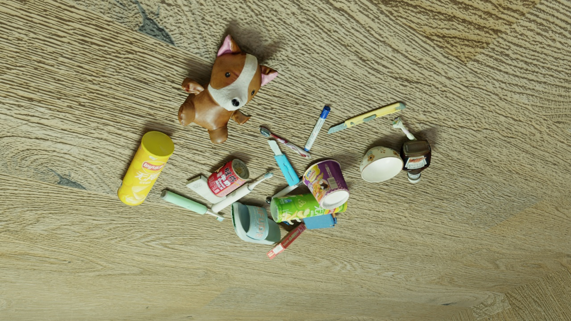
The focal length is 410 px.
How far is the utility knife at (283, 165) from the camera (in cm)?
106.2
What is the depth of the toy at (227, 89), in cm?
77.6
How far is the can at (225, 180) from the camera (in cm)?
103.0
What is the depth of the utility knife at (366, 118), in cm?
97.8
